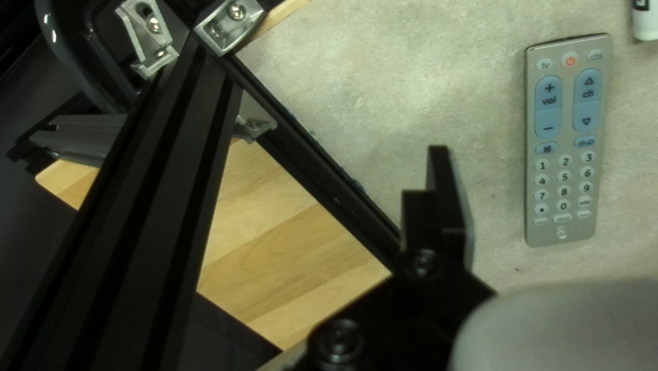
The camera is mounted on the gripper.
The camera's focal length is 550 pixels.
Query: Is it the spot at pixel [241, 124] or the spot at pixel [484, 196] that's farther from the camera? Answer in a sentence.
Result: In this photo, of the spot at pixel [241, 124] and the spot at pixel [484, 196], the more distant one is the spot at pixel [484, 196].
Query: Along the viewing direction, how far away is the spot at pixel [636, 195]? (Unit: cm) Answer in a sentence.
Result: In this image, the depth of the spot at pixel [636, 195] is roughly 38.5 cm.
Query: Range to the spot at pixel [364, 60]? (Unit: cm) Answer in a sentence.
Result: The camera depth at the spot at pixel [364, 60] is 31.1 cm.
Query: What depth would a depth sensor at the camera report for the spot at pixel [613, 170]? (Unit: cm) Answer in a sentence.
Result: The range from the camera to the spot at pixel [613, 170] is 36.9 cm.
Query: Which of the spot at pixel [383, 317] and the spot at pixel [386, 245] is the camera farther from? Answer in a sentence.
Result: Measured from the camera, the farther of the spot at pixel [383, 317] and the spot at pixel [386, 245] is the spot at pixel [386, 245].
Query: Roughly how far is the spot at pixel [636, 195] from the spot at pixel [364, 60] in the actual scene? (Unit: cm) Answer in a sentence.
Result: The vector from the spot at pixel [636, 195] to the spot at pixel [364, 60] has a length of 23.1 cm.
